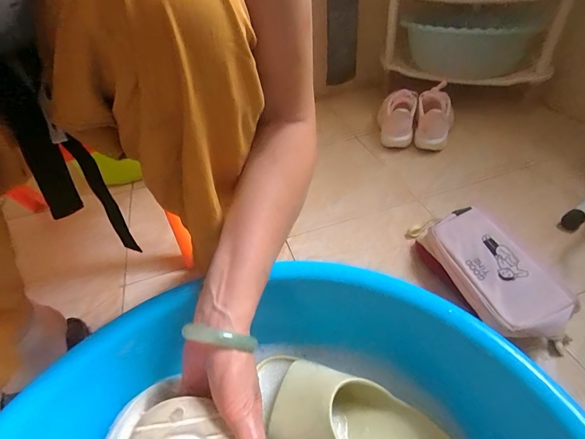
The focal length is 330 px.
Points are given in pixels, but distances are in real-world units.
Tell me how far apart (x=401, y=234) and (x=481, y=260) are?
0.535 ft

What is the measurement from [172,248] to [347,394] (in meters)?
0.452

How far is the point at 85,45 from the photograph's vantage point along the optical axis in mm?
193

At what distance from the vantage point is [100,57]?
0.198 m

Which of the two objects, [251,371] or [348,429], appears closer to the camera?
[251,371]

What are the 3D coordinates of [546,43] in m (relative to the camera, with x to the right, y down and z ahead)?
(0.615, -0.424, 0.767)

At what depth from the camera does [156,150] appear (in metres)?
0.261

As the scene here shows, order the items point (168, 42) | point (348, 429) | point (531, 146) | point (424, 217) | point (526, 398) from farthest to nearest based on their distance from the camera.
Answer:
point (531, 146) > point (424, 217) > point (348, 429) > point (526, 398) > point (168, 42)

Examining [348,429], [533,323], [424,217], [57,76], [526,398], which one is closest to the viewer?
[57,76]

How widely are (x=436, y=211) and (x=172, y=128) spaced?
0.563 m

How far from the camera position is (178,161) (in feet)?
0.887

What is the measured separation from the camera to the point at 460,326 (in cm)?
31.1

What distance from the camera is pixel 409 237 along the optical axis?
2.007 ft

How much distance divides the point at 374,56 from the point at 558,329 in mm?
923

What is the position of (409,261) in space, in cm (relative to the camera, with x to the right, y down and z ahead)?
(20.9, 7.5, 57.5)

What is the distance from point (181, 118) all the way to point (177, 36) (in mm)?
54

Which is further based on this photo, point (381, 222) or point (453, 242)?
point (381, 222)

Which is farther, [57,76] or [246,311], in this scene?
[246,311]

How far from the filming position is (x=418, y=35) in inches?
36.10

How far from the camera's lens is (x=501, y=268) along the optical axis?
1.546ft

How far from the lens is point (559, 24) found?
2.386 feet

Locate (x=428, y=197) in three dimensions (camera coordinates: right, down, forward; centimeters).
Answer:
(29.9, -4.8, 70.7)

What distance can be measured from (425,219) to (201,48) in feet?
1.813
